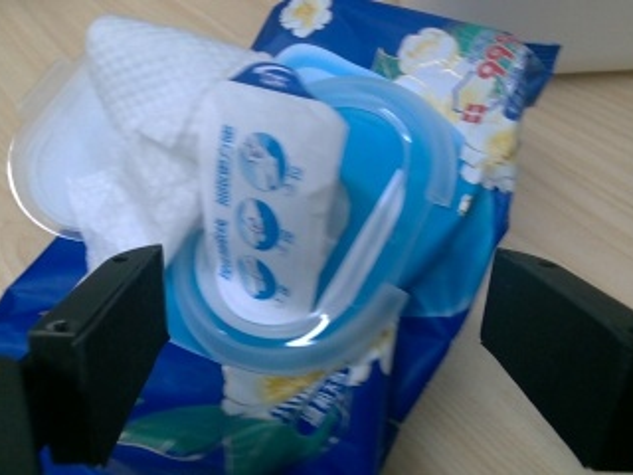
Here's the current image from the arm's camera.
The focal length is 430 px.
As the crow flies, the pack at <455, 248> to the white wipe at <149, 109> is 97mm.
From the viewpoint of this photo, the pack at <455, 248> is 125mm away.
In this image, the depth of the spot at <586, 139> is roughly 202mm.
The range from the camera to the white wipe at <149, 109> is 121mm.
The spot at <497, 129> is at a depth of 127mm.
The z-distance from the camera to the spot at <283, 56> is 157mm.
